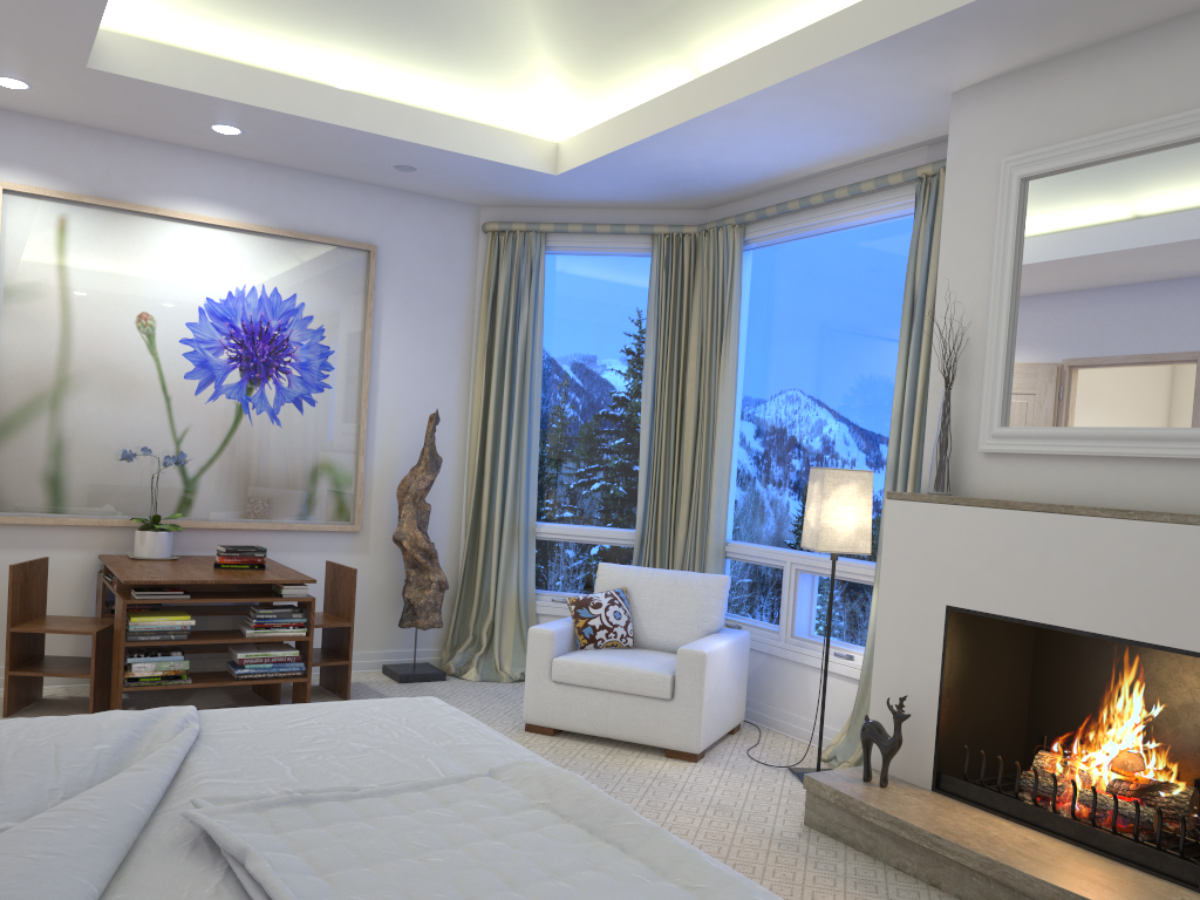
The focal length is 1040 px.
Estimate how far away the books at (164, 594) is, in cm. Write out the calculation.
Endpoints: (130, 594), (190, 595)
Actual span ~ 23.7 cm
Span in pixels = sqrt((190 - 130)**2 + (595 - 594)**2) = 60 px
Distance from the camera = focal length * actual span / span in pixels = 1040 * 23.7 / 60 = 410.8 cm
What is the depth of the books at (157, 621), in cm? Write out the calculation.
Endpoints: (128, 620), (194, 619)
Actual span ~ 26.4 cm
Span in pixels = sqrt((194 - 128)**2 + (620 - 619)**2) = 66 px
Distance from the camera = focal length * actual span / span in pixels = 1040 * 26.4 / 66 = 416.0 cm
